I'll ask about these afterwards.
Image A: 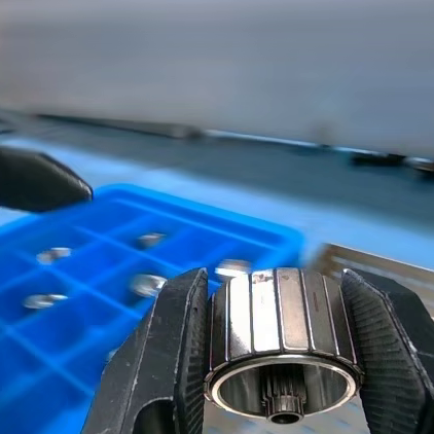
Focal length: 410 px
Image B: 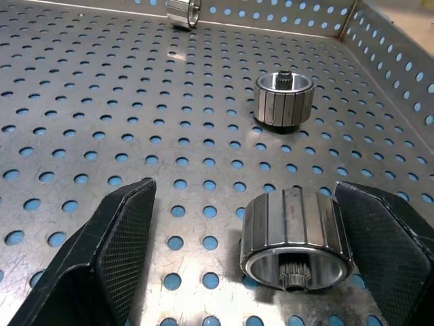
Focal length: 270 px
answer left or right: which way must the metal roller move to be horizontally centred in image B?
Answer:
left
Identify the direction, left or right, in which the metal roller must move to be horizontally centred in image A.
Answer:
left
